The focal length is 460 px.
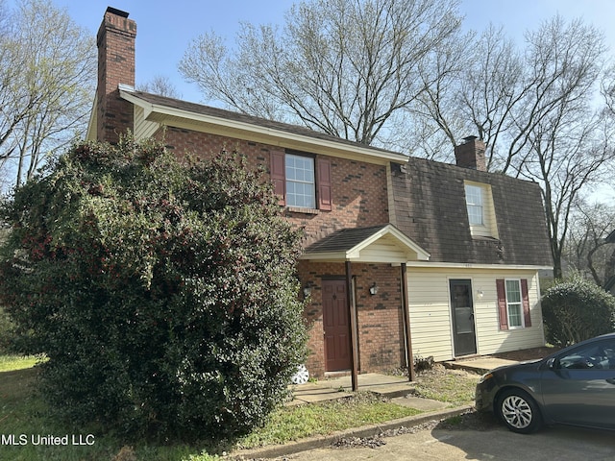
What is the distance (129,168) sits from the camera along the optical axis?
22.6ft

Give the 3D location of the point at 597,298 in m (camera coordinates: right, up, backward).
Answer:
(9.10, -2.13, -14.55)

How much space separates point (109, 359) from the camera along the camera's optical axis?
5.75 m

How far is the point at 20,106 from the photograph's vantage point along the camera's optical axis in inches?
824

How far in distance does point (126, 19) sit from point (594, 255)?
138ft

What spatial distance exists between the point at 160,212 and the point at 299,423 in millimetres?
3622

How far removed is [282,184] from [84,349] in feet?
18.5

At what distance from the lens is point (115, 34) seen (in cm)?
1095

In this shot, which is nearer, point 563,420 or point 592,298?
point 563,420

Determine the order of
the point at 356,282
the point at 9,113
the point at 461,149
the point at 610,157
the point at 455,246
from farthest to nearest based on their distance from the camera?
the point at 610,157, the point at 9,113, the point at 461,149, the point at 455,246, the point at 356,282

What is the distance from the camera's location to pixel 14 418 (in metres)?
7.03

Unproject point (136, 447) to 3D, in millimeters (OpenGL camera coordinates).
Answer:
(-2086, -2650, -5660)

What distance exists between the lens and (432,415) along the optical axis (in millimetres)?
7504

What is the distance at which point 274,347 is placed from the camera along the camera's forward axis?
6.24 m

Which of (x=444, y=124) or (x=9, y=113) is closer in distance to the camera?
(x=9, y=113)

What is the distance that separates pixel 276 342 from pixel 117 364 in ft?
6.57

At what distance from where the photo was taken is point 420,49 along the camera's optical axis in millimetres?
23516

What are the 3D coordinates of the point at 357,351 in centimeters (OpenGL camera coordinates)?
(118, -281, -1080)

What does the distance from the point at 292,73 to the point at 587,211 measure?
24.4 m

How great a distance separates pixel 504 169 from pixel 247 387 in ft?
91.9

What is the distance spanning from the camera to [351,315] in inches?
357

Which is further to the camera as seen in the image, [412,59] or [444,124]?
[444,124]

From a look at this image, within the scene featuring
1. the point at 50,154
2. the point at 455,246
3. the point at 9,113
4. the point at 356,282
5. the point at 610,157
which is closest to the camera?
the point at 50,154
